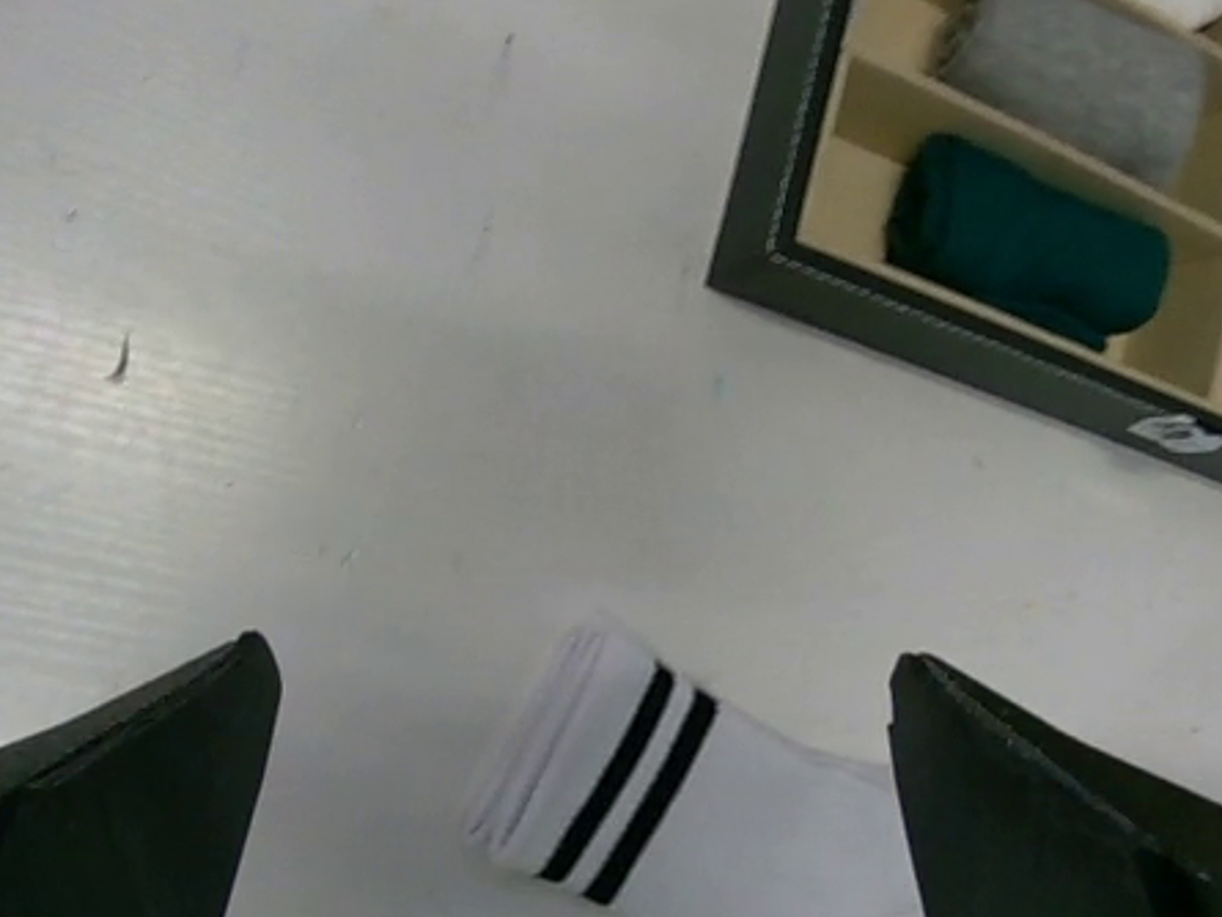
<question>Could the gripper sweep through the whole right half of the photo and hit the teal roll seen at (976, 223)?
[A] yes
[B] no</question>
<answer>[A] yes</answer>
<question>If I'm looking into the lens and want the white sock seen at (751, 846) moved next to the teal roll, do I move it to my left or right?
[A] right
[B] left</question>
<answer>[B] left</answer>
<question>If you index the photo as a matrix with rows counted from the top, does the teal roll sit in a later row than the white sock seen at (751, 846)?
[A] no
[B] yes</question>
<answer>[A] no</answer>
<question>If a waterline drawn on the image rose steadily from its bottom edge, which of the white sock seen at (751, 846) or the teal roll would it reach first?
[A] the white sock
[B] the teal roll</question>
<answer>[A] the white sock</answer>
